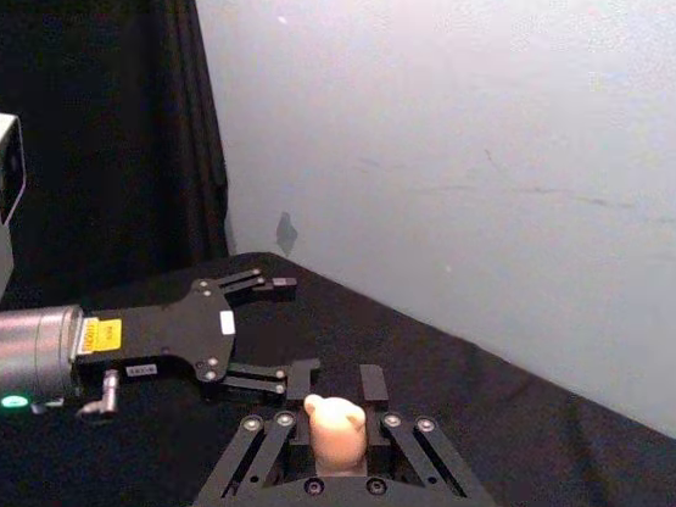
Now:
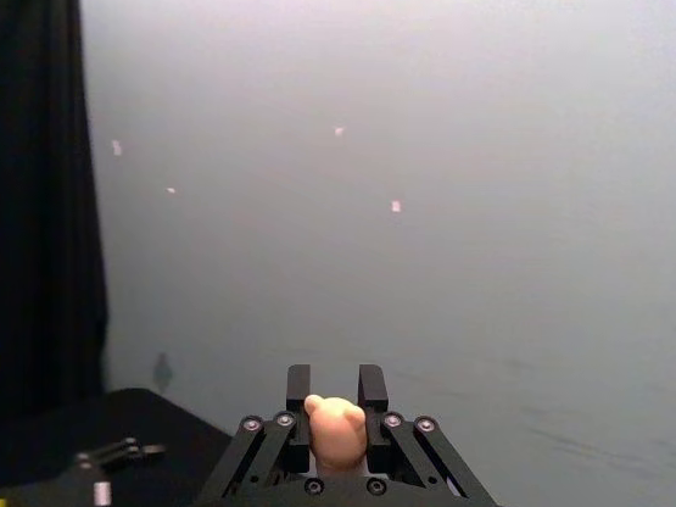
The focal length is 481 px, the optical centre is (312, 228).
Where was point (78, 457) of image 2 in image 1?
[199, 285]
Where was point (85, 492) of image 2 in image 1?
[211, 320]
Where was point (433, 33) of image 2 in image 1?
out of view
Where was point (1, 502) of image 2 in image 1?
[118, 322]
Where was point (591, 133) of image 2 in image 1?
out of view
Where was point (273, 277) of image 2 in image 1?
[413, 100]
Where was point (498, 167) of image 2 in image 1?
out of view
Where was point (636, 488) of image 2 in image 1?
out of view
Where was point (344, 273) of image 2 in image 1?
[516, 75]
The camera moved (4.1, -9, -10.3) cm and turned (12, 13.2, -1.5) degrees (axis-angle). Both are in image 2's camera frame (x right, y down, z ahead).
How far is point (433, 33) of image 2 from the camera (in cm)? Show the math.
Same point in image 1: out of view, so can't triangulate
Depth ≈ 47.1 cm
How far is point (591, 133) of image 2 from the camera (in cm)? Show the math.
Same point in image 1: out of view, so can't triangulate
Depth ≈ 38.7 cm
